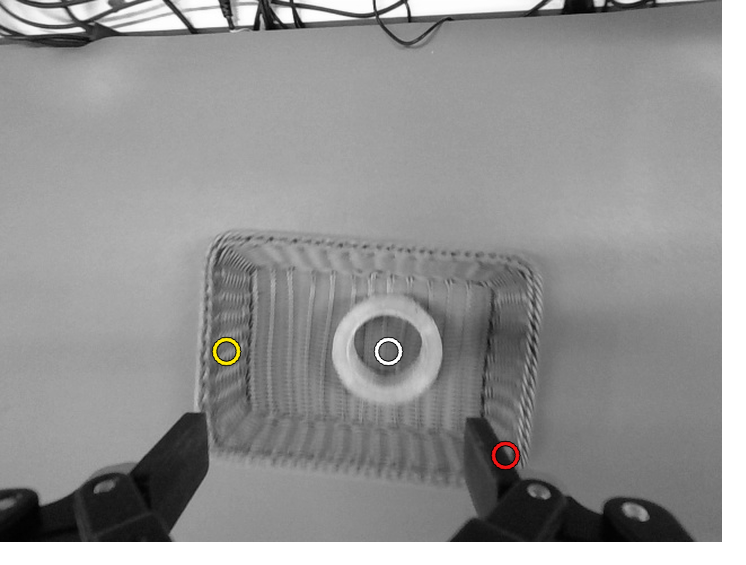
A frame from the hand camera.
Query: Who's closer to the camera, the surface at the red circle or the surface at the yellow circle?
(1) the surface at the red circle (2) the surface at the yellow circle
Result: 1
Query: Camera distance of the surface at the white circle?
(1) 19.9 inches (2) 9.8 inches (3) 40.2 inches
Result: 1
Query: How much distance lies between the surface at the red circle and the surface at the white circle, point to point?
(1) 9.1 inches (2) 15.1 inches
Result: 2
